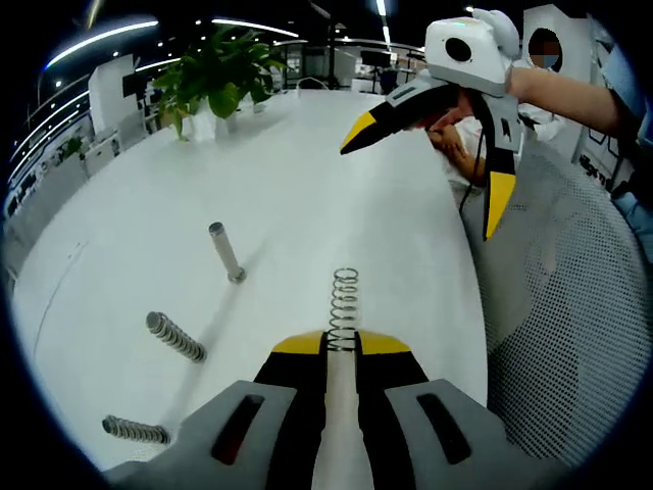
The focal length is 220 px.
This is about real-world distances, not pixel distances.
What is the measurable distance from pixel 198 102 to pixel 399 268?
1.846ft

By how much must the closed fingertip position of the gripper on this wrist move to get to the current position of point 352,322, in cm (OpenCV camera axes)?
(1.0, 0.6, 4.4)

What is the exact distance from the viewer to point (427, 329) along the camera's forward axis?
0.154 metres

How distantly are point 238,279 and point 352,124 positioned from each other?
0.559m

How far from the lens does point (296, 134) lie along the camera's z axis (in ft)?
1.561

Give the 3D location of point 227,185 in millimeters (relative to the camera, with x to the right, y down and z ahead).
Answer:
(-166, -82, 297)

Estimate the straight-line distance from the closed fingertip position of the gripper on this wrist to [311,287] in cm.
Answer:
7.1

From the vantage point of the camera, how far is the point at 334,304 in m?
0.170

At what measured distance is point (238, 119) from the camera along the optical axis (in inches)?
25.05

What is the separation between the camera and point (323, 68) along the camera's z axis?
14.092 ft

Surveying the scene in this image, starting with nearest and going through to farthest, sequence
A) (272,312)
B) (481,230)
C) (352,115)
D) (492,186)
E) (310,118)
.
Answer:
(492,186) → (272,312) → (481,230) → (310,118) → (352,115)

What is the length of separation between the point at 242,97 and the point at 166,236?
1.305 feet

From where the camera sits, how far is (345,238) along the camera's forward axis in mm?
226

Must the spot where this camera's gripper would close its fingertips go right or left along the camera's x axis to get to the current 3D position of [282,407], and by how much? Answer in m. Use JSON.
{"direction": "left", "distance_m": 0.019}

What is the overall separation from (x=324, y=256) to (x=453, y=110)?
0.212 metres

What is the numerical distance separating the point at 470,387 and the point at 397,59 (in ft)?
20.410

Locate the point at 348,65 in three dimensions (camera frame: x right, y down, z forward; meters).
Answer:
(0.351, -4.474, 4.288)

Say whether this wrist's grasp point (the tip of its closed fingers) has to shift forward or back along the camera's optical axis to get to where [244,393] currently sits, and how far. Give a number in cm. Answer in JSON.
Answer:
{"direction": "back", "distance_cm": 6.3}

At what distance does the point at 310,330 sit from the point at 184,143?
650 millimetres

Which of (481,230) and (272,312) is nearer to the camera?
(272,312)

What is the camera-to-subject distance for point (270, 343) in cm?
14.3

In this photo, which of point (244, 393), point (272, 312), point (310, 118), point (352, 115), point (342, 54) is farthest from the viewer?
point (342, 54)

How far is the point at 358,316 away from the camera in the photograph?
16.3cm

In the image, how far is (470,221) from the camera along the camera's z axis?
246 mm

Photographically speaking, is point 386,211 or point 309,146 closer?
point 386,211

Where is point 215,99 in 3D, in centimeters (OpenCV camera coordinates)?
(-27.0, -31.5, 36.0)
